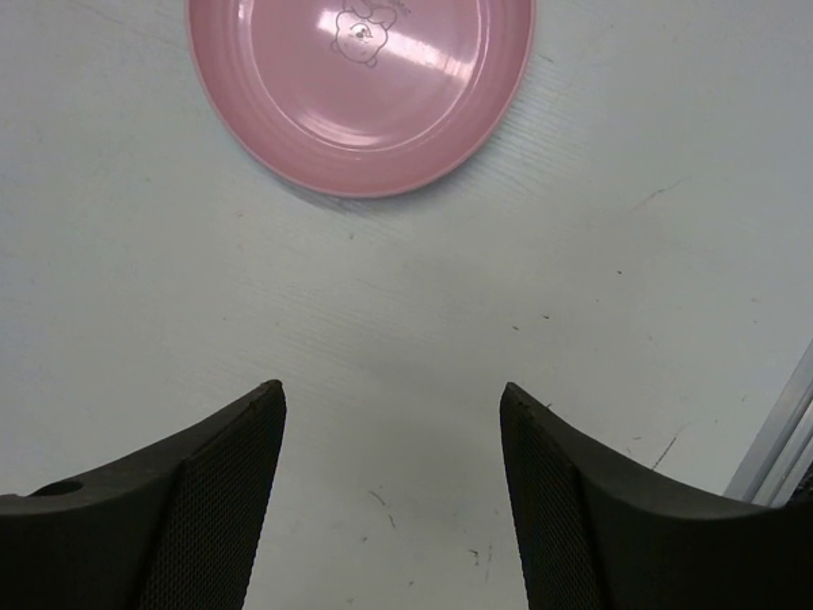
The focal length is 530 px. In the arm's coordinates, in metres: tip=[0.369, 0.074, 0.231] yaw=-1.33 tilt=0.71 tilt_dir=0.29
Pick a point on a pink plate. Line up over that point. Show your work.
Pink plate: pixel (361, 98)
Going straight down, the gripper lands at: (418, 301)
Error right in the picture ≈ -0.038 m
Error up in the picture ≈ 0.131 m
Picture right, in the arm's axes = (cos(yaw), sin(yaw)) = (cos(-1.33), sin(-1.33)) = (0.238, -0.971)
Picture up, in the arm's axes = (-sin(yaw), cos(yaw)) = (0.971, 0.238)
Move = error right × picture right + error up × picture up = -0.038 × (0.238, -0.971) + 0.131 × (0.971, 0.238) = (0.118, 0.068) m
New position = tip + move = (0.369, 0.074) + (0.118, 0.068) = (0.487, 0.142) m
Length of the move = √(0.118² + 0.068²) = 0.136 m
Lined up already (within 0.02 m)? 0.136 ≥ 0.02, so no
